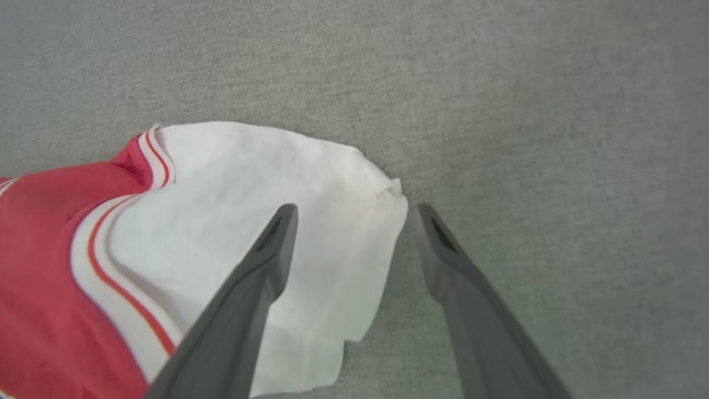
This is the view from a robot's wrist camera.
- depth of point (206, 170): 13.6cm
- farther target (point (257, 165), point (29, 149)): point (29, 149)
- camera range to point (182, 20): 16.0cm
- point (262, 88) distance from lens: 14.5cm
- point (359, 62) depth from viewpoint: 13.7cm
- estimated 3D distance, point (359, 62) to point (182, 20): 10.9cm
